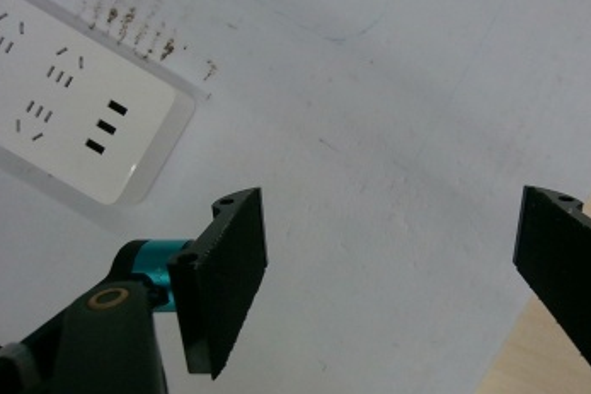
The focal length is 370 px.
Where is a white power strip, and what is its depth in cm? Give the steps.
Position in the image: (91, 118)
Endpoints: (27, 161), (96, 42)
Span in pixels = √((96 − 27)² + (161 − 42)²) = 138 px
Actual span ≈ 8.6 cm
Distance = focal length × actual span ÷ span in pixels = 370 × 8.6 ÷ 138 = 23.1 cm
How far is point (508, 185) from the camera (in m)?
0.258
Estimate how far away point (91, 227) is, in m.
0.257
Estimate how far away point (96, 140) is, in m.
0.228
